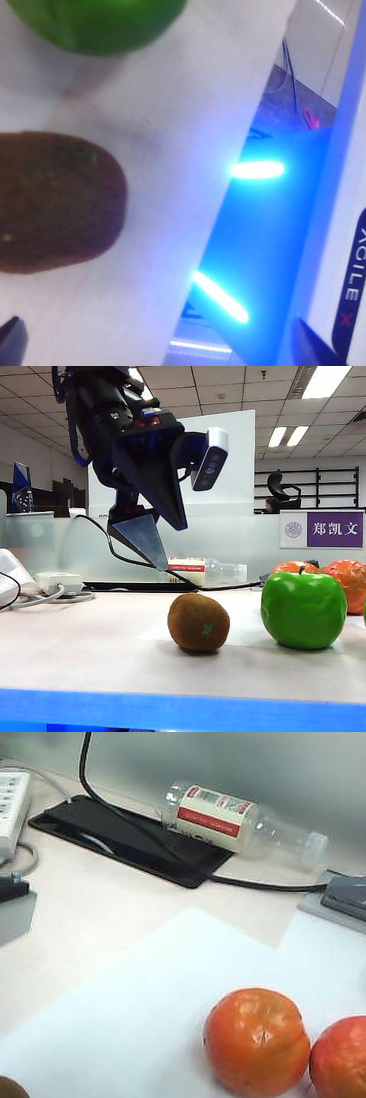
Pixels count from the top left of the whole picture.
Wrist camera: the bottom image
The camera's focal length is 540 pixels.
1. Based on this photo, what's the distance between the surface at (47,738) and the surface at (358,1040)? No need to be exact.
About 66cm apart.
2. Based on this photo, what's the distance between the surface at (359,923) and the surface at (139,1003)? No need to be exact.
About 26cm apart.
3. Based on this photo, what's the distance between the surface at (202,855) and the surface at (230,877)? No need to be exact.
About 4cm apart.
